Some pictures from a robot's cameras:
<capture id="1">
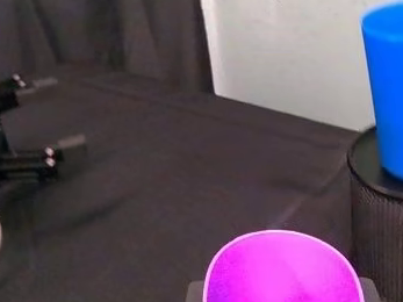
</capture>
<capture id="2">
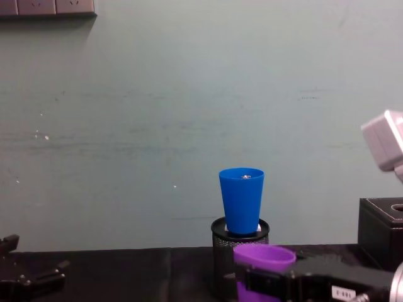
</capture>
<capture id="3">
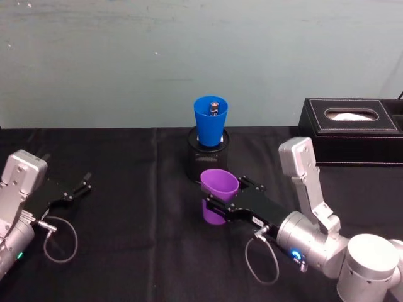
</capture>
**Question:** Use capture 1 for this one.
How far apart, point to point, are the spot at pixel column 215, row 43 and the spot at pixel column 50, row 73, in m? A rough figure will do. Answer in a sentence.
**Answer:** I get 0.35 m.

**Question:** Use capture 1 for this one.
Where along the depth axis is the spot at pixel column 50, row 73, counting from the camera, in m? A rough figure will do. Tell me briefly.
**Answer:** Looks like 0.81 m.

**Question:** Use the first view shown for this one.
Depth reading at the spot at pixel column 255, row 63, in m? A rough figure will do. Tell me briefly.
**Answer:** Close to 0.94 m.

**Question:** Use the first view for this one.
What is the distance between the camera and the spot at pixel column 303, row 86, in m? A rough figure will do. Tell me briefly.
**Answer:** About 0.88 m.

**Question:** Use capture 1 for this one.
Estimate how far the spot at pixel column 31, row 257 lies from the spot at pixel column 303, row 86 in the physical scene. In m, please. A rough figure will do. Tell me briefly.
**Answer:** Close to 0.63 m.

